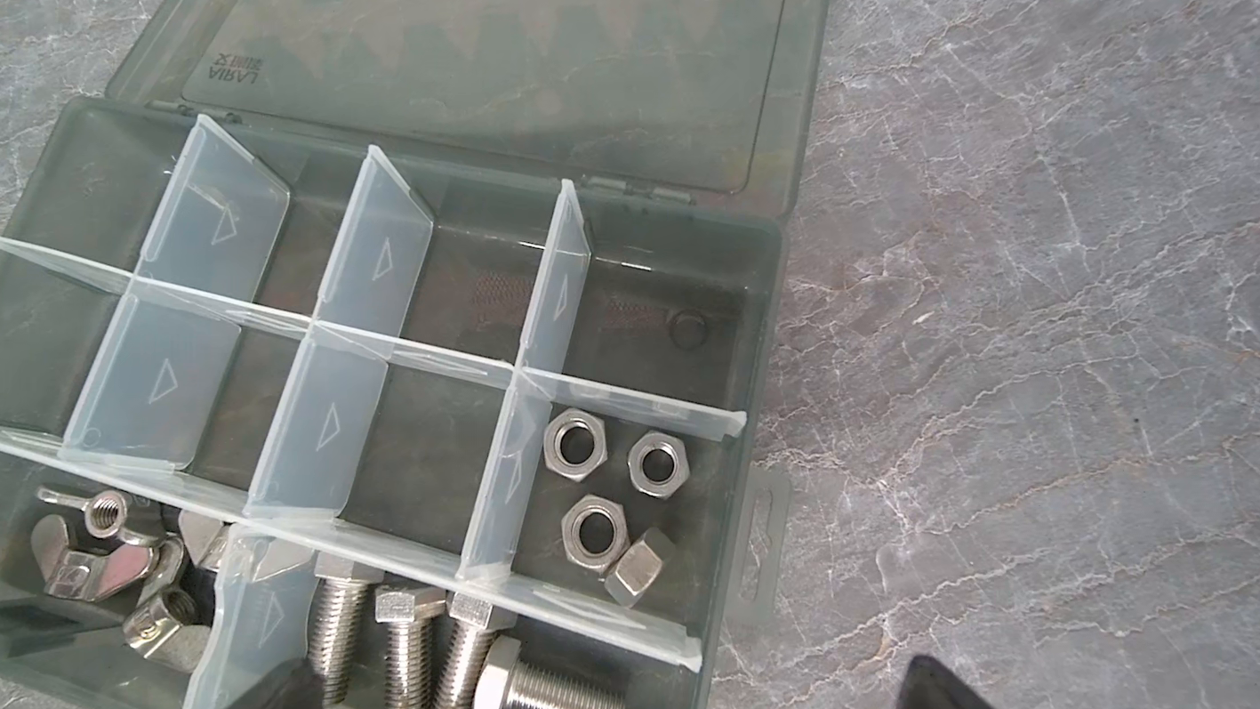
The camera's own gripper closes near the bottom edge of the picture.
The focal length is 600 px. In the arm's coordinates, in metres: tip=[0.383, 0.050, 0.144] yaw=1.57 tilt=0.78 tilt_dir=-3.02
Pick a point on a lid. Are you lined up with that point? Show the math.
Lid: at (562, 12)
Where the gripper would land if lowered straight down: (637, 643)
Gap right in the picture ≈ -0.033 m
Gap up in the picture ≈ 0.256 m
Picture right, in the arm's axes = (cos(yaw), sin(yaw)) = (cos(1.57), sin(1.57)) = (0.001, 1.000)
Picture up, in the arm's axes = (-sin(yaw), cos(yaw)) = (-1.000, 0.001)
Move = gap right × picture right + gap up × picture up = -0.033 × (0.001, 1.000) + 0.256 × (-1.000, 0.001) = (-0.256, -0.033) m
New position = tip + move = (0.383, 0.050) + (-0.256, -0.033) = (0.127, 0.017) m
Length of the move = √((-0.256)² + (-0.033)²) = 0.258 m
Lined up (within 0.02 m)? 0.258 ≥ 0.02, so no
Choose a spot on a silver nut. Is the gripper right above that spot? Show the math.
Silver nut: at (573, 431)
Where the gripper would land if lowered straight down: (637, 643)
Gap right in the picture ≈ -0.027 m
Gap up in the picture ≈ 0.066 m
Picture right, in the arm's axes = (cos(yaw), sin(yaw)) = (cos(1.57), sin(1.57)) = (0.001, 1.000)
Picture up, in the arm's axes = (-sin(yaw), cos(yaw)) = (-1.000, 0.001)
Move = gap right × picture right + gap up × picture up = -0.027 × (0.001, 1.000) + 0.066 × (-1.000, 0.001) = (-0.066, -0.027) m
New position = tip + move = (0.383, 0.050) + (-0.066, -0.027) = (0.317, 0.023) m
Length of the move = √((-0.066)² + (-0.027)²) = 0.071 m
Lined up (within 0.02 m)? 0.071 ≥ 0.02, so no
